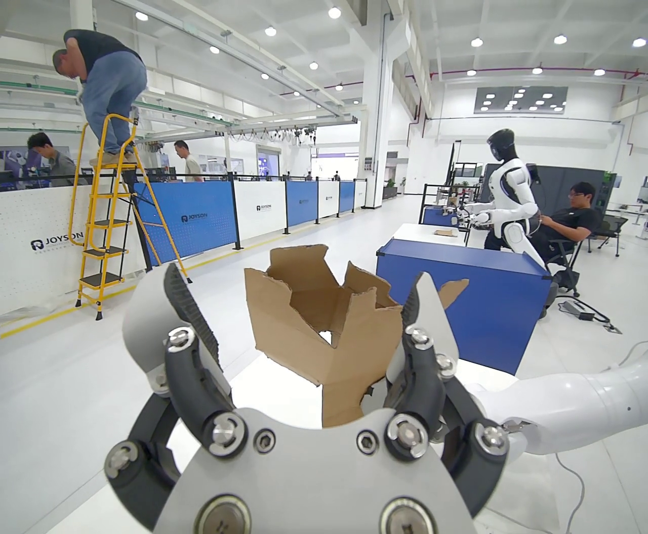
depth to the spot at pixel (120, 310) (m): 2.1
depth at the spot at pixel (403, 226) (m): 2.6
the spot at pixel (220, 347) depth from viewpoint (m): 1.7
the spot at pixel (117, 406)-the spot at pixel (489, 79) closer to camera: spot at pixel (117, 406)
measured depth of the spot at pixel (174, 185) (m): 2.8
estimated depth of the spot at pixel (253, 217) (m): 4.1
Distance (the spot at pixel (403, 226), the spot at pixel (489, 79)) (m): 6.6
